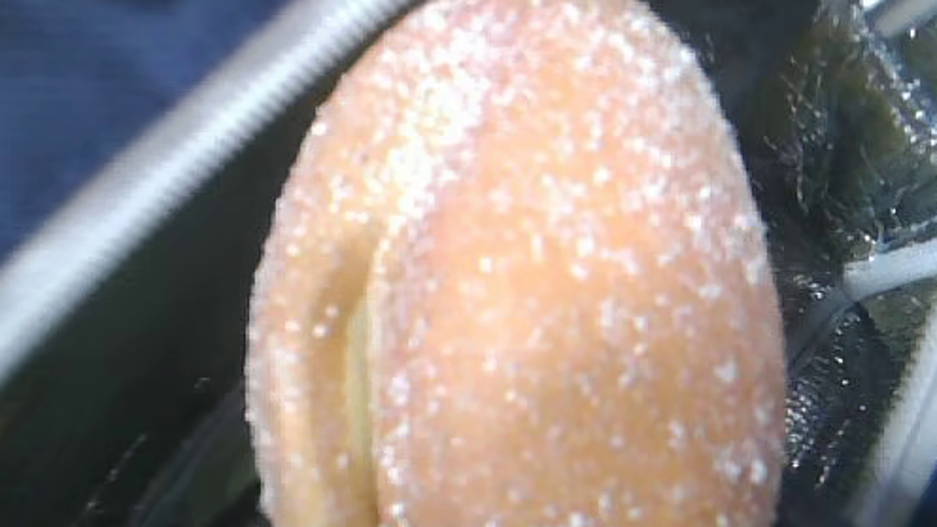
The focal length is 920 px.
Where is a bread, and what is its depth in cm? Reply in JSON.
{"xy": [528, 367], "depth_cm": 7.5}
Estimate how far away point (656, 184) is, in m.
0.079
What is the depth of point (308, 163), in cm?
8.5
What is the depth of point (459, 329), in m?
0.076
